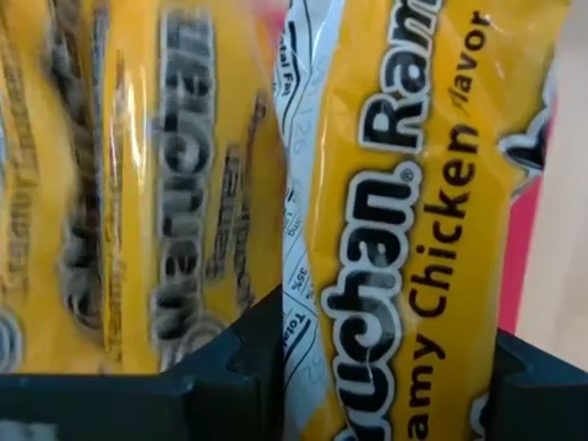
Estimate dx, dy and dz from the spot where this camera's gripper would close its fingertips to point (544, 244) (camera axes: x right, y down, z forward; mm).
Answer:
(115, -8, 90)

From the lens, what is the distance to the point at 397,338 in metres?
0.060

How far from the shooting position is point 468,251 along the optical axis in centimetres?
5.9

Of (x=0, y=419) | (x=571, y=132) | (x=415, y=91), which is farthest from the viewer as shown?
(x=571, y=132)

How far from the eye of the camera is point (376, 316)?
60 millimetres

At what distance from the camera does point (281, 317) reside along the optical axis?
0.078 m

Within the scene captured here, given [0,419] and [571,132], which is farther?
[571,132]

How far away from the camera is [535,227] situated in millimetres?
198

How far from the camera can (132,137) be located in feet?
0.304

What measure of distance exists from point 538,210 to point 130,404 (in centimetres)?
21.6

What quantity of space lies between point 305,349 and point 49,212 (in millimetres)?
79

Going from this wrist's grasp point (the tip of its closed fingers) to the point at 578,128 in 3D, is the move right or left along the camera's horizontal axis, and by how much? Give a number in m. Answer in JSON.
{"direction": "right", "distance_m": 0.131}

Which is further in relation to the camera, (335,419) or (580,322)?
(580,322)

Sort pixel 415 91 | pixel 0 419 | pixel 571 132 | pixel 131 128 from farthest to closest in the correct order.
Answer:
pixel 571 132, pixel 131 128, pixel 415 91, pixel 0 419

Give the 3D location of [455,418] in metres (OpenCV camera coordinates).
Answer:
(0.025, 0.031, 0.061)

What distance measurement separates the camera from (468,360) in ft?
0.195

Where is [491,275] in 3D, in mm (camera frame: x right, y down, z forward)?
(30, 8, 59)

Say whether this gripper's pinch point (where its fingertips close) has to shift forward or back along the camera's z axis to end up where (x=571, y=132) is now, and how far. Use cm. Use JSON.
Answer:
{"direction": "forward", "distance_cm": 8.7}

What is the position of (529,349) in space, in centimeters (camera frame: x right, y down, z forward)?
(4.0, 2.2, 6.4)

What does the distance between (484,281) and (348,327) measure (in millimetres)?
22

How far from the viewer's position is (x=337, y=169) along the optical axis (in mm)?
60

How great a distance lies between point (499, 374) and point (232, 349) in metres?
0.042

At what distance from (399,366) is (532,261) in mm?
175

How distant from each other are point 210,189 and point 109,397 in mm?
67

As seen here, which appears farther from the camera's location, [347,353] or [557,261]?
[557,261]

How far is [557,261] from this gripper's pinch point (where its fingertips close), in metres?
0.152

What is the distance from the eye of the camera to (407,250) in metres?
0.059
